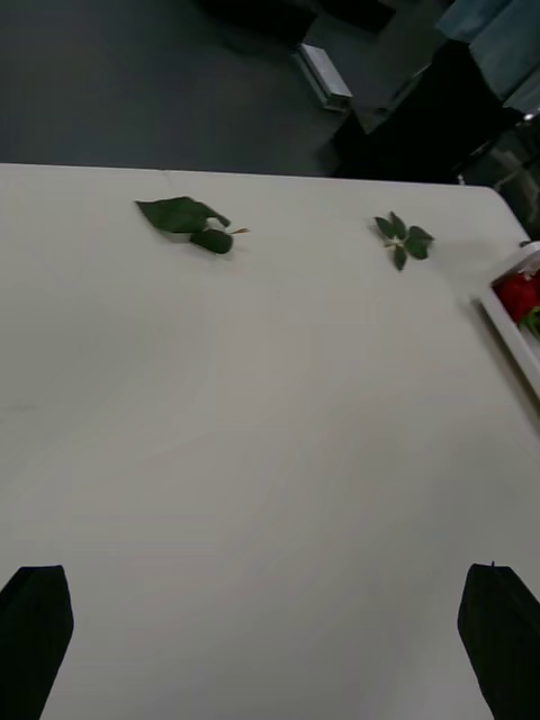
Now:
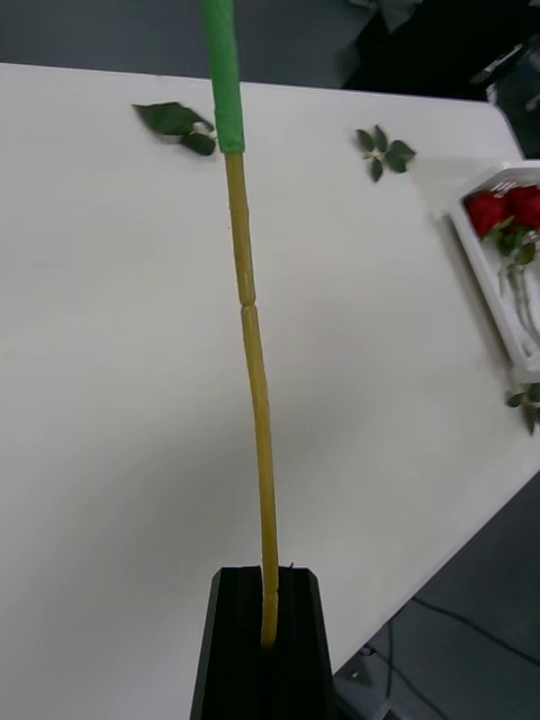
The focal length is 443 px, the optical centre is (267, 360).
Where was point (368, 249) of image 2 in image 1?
[405, 345]
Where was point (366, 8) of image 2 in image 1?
[337, 112]
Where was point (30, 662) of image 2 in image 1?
out of view
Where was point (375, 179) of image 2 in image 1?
[399, 267]
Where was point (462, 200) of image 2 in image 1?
[492, 285]
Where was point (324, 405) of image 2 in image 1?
[389, 551]
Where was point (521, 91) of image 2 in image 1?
[485, 178]
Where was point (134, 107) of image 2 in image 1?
[137, 204]
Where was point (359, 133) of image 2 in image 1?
[377, 220]
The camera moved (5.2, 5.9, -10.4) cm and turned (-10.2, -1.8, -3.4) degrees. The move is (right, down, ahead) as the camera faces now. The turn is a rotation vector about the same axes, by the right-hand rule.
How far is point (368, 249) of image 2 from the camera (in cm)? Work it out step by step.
In image 1: (405, 345)
Lens distortion: small
Corrected for the turn = (405, 345) rotated by (10.2, 1.8, 3.4) degrees = (427, 273)
Disparity in x = 427 - 368 = 59 px
Pixels from centre = 427 - 267 = 160 px
Depth = (focal length * move right - pixels from centre * move ahead) / disparity = (443 * 5.2 - 160 * (-10.4)) / 59 = (2303.6 - (-1664)) / 59 = 3967.6 / 59 = 67.2 cm
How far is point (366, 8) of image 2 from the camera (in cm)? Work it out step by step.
In image 1: (337, 112)
Lens distortion: too large to triangulate
Depth ~ 226.5 cm
